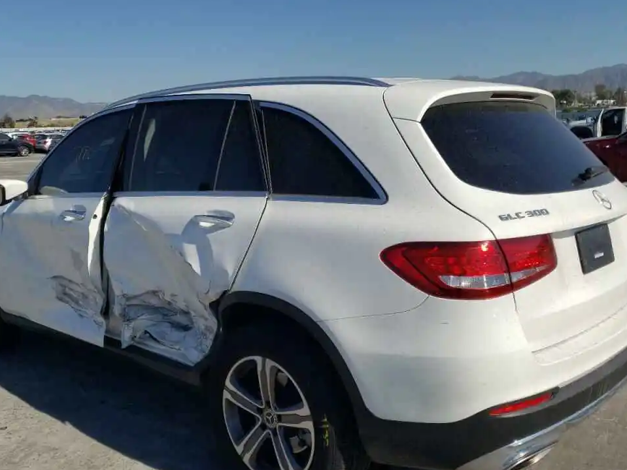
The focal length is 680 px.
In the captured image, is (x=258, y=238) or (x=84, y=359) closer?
(x=258, y=238)

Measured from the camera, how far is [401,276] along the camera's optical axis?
2.41 meters

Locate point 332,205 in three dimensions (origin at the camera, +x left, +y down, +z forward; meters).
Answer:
(-0.07, -0.12, 2.70)

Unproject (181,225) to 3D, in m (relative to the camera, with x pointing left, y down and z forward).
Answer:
(0.63, -0.05, 3.21)

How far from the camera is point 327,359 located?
8.71 ft

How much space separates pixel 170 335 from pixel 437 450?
1.62 metres

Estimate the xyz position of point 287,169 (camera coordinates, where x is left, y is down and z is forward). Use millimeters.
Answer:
(115, -284, 2951)

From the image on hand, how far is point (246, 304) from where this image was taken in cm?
291

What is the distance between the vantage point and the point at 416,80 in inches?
121

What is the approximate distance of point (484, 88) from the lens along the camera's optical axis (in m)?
2.92

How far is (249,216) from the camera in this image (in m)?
2.94

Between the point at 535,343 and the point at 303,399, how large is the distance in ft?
3.02

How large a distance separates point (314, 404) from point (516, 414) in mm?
761

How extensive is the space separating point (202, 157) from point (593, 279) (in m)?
1.88

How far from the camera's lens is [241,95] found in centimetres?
327

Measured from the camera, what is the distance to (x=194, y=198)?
3.27 metres

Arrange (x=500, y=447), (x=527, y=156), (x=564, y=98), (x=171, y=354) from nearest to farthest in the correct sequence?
(x=500, y=447) → (x=527, y=156) → (x=171, y=354) → (x=564, y=98)

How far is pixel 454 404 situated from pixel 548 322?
1.54ft

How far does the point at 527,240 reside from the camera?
2431mm

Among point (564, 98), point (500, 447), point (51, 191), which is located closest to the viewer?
point (500, 447)

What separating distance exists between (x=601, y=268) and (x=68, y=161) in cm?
314

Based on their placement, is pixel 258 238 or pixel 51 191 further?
pixel 51 191

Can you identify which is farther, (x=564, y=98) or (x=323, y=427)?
(x=564, y=98)
